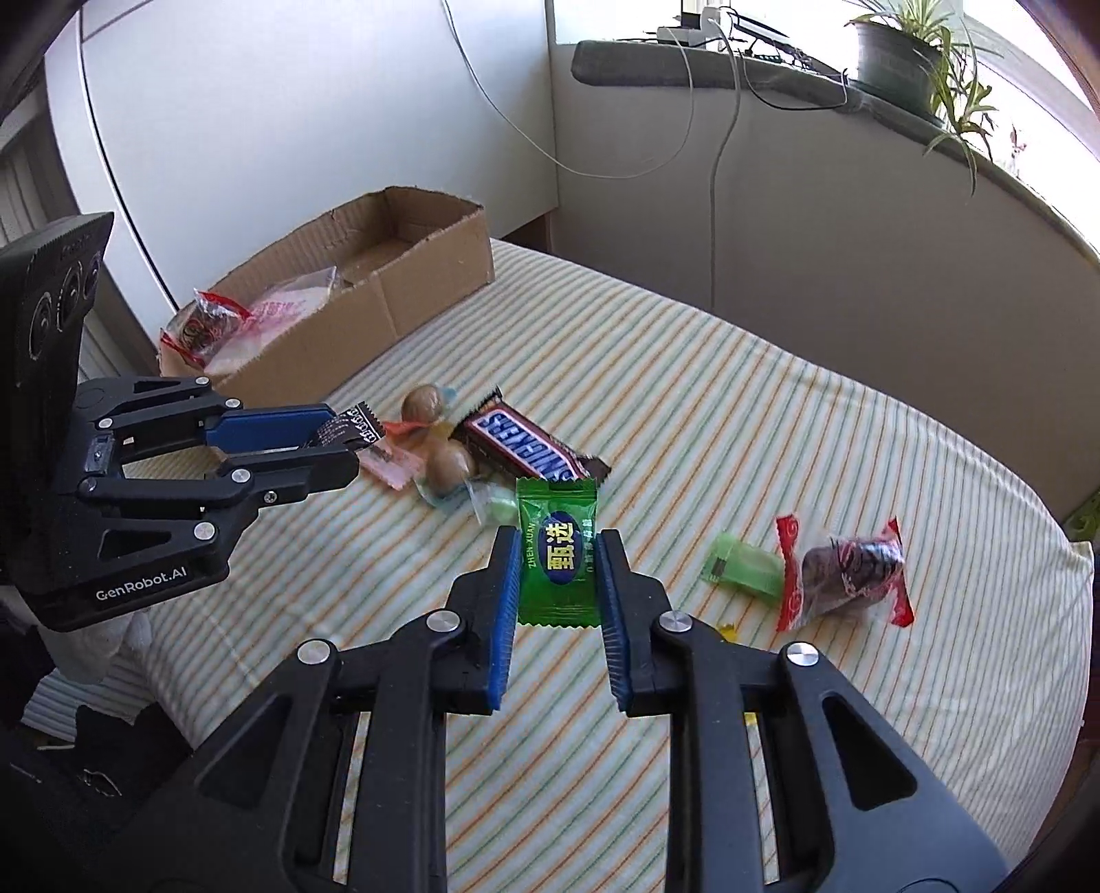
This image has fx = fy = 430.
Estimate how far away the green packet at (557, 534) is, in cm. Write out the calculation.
Real size ≈ 4.4 cm
Edges: (557, 481), (559, 626)
Size in the image = √((559 - 557)² + (626 - 481)²) = 145 px
Distance = focal length · real size / size in the image = 430 · 4.4 / 145 = 13.0 cm
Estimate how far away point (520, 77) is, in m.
0.46
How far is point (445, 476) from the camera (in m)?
0.20
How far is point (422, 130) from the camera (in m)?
0.41
